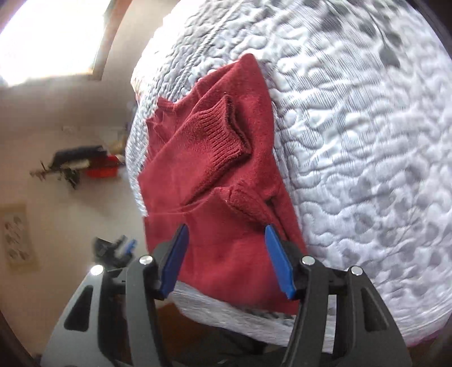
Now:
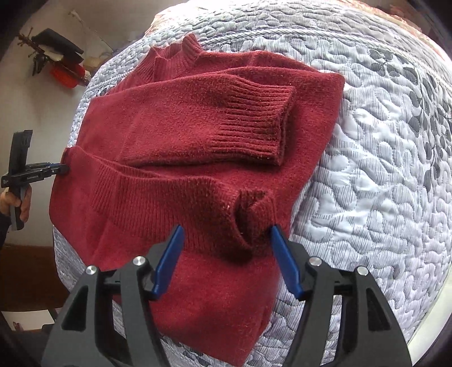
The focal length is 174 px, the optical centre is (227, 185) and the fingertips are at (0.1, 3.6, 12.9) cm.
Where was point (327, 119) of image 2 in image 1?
[257, 97]
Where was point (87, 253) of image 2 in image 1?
[190, 277]
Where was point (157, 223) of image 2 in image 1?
[217, 230]
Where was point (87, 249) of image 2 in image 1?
[189, 275]
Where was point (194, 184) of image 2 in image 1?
[212, 196]
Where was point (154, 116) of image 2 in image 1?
[180, 166]
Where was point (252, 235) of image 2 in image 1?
[250, 211]
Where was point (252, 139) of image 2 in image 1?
[229, 147]
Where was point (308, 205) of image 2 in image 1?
[290, 163]
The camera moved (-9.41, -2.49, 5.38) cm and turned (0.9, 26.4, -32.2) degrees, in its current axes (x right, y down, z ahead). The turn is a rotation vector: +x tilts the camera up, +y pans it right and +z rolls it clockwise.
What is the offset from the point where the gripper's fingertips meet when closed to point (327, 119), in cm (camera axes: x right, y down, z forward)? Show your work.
Same point in image 1: (257, 97)
Lens distortion: too large to triangulate
Depth by eye ≈ 14.1 cm
Right of the camera ≈ 9.8 cm
Down from the camera ≈ -6.4 cm
From the fingertips = (right, down, depth) - fingertips = (9.8, -6.4, 14.1) - (0.1, 3.6, 12.9) = (9.7, -10.0, 1.2) cm
Between the fingers? no
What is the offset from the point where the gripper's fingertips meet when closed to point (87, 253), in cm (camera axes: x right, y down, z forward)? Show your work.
Same point in image 1: (190, 277)
Lens distortion: too large to triangulate
Depth by eye ≈ 19.8 cm
Right of the camera ≈ -22.9 cm
Down from the camera ≈ 11.1 cm
From the fingertips = (right, down, depth) - fingertips = (-22.9, 11.1, 19.8) - (0.1, 3.6, 12.9) = (-23.0, 7.5, 6.9) cm
Between the fingers? no
